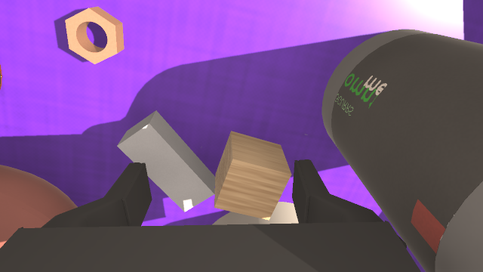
Question: Determine the left-right offset of the nut from the fingertips.
Answer: 57 mm left

Question: is it lined up with pixel (118, 97) within 50 mm or not
Write 1 for yes and 0 for no.
Answer: 0

Question: How far is the block @ (168, 161) displaced sideways from the gripper fingers?
Answer: 25 mm left

Question: Project the fingertip-to-block @ (168, 161) vector onto the approach axis: how long is it?
Answer: about 8 mm

Question: How far should I advance the hand so its fingertips are level with the nut?
Answer: about 16 mm

Question: Please find the distance between the block @ (250, 176) and the gripper's fingertips.
Answer: about 15 mm

Question: Operator question: how far should I jog the arm left/right and up/down to center on pixel (4, 66)?
Answer: 98 mm left and 49 mm up

